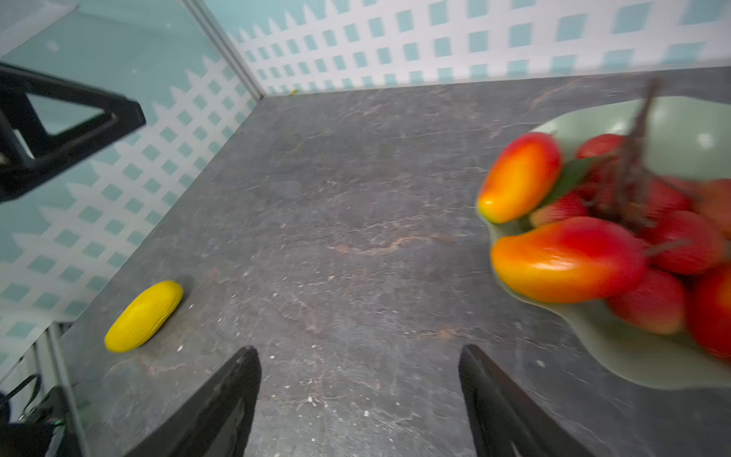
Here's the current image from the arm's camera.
Teleop check — nudging the hand 500 millimetres forward, would it still be short of the yellow curved fruit? No
Where does the yellow curved fruit sit, left or right, with respect to the gripper? Answer in a sentence. The yellow curved fruit is positioned to the gripper's left.
